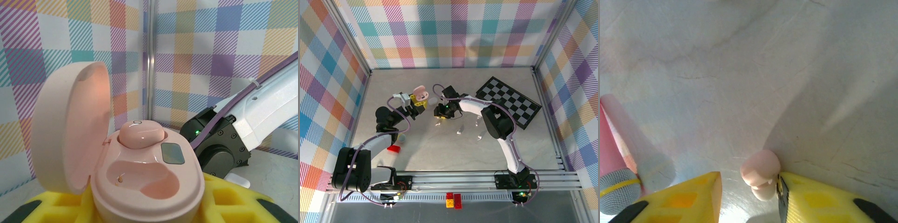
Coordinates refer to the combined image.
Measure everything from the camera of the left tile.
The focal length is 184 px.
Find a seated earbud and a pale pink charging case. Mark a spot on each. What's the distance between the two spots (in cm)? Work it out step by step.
Seated earbud: at (141, 135), depth ≈ 8.1 cm
Pale pink charging case: at (149, 186), depth ≈ 6.4 cm
Difference in the image plane ≈ 1.6 cm
Depth difference = 8.1 - 6.4 = 1.7 cm
Straight-line distance = √(difference in the image plane² + depth difference²) = √(1.6² + 1.7²) = 2.3 cm
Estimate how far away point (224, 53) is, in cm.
73.6
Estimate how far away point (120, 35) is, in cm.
72.8
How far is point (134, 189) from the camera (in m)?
0.06
